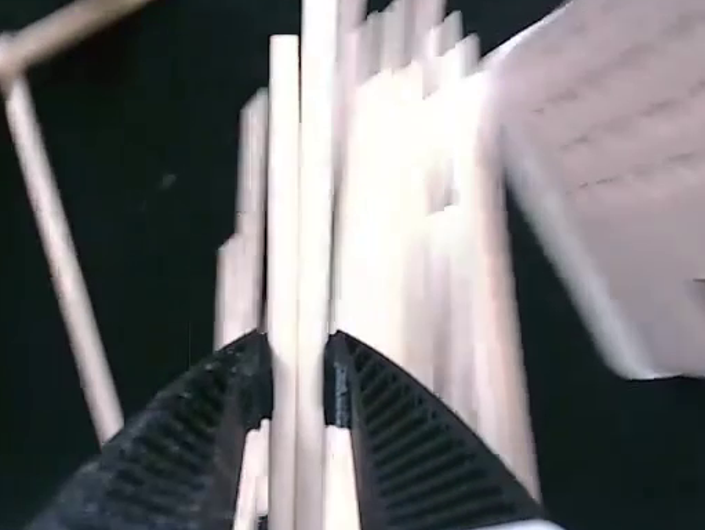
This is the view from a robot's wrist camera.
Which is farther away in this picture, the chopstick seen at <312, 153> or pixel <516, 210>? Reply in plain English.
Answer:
In this photo, of the chopstick seen at <312, 153> and pixel <516, 210>, the more distant one is pixel <516, 210>.
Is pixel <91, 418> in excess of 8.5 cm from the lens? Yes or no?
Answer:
Yes.
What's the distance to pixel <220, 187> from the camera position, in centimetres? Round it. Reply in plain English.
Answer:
The range from the camera to pixel <220, 187> is 21 cm.
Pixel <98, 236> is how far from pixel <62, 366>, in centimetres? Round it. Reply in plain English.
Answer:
Pixel <62, 366> and pixel <98, 236> are 4 cm apart.
